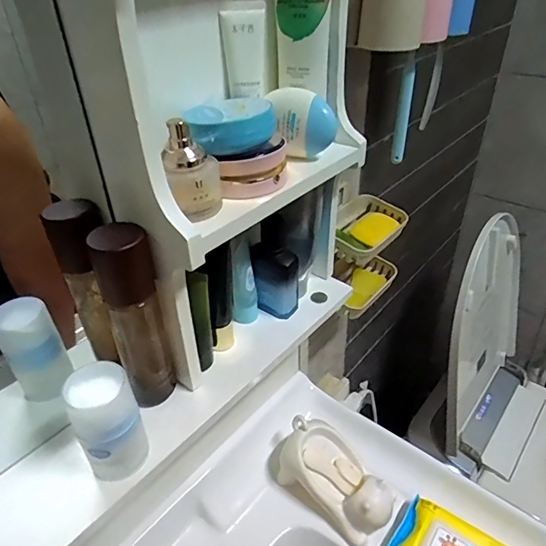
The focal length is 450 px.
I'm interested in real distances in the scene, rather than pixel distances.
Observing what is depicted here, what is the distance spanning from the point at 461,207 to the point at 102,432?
1.12m

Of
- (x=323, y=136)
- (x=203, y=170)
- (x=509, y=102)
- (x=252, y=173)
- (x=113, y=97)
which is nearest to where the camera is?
(x=113, y=97)

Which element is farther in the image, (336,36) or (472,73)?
(472,73)

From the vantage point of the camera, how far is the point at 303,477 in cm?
59.2

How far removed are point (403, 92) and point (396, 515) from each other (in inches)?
21.21

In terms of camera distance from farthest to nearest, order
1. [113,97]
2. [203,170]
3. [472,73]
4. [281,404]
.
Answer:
[472,73] → [281,404] → [203,170] → [113,97]

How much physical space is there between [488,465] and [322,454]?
0.61 metres

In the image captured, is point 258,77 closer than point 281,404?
Yes

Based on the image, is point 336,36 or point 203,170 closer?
point 203,170

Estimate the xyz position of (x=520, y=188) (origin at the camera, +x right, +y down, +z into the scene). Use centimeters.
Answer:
(63.8, -21.9, 114.6)

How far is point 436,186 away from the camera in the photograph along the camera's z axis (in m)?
1.20

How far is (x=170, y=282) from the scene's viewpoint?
1.181 feet

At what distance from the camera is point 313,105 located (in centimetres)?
39.2

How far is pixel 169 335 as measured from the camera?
1.302 feet

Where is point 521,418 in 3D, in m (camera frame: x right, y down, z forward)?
(0.614, 0.359, 1.097)

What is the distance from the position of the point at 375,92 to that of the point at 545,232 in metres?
0.74

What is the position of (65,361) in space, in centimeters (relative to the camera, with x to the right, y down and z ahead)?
(-20.2, 8.6, 43.5)

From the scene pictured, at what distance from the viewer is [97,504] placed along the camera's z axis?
13.72 inches

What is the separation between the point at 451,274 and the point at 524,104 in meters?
0.49

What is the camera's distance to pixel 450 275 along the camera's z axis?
133.9 cm

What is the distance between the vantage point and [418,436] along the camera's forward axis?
43.39 inches

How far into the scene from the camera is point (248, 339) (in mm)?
491

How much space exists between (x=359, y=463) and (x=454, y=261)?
0.85 metres
